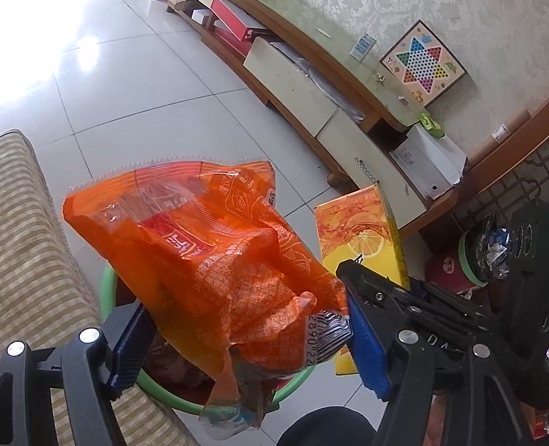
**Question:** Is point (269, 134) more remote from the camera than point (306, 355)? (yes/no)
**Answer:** yes

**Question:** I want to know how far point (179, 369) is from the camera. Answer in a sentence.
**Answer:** Looking through the camera, point (179, 369) is about 28.1 cm away.

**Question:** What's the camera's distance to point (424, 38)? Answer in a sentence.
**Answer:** The image puts point (424, 38) at a depth of 84.0 cm.

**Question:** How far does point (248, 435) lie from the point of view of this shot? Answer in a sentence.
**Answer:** In this image, the depth of point (248, 435) is roughly 56.2 cm.

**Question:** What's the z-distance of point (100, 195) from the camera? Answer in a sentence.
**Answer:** The camera is separated from point (100, 195) by 8.3 cm.

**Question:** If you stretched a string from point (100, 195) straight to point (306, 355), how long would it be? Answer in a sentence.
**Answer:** Between point (100, 195) and point (306, 355), the distance is 9.2 cm.

